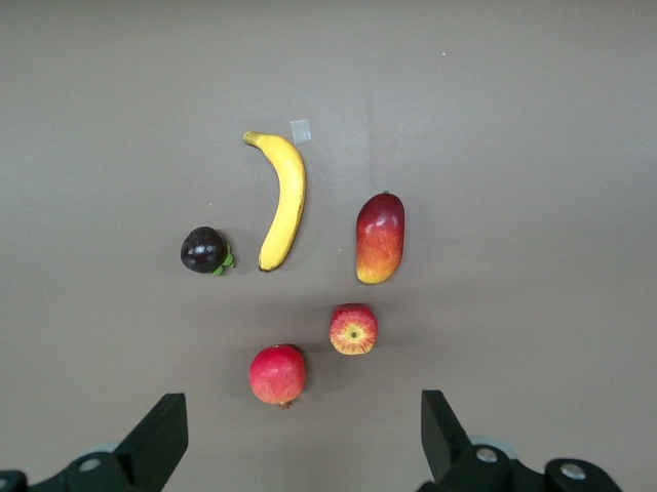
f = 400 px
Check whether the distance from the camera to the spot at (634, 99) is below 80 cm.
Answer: yes
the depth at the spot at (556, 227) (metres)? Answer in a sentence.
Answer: The spot at (556, 227) sits 0.546 m from the camera.
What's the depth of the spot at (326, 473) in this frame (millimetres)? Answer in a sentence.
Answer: The spot at (326, 473) appears at a camera distance of 605 mm.
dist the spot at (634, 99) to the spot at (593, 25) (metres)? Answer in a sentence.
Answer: The segment joining the spot at (634, 99) and the spot at (593, 25) has a length of 0.112 m.
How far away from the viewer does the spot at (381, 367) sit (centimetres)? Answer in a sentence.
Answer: The distance between the lens and the spot at (381, 367) is 58.1 cm.
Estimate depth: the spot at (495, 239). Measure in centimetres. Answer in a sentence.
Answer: In camera coordinates, the spot at (495, 239) has a depth of 55.1 cm.
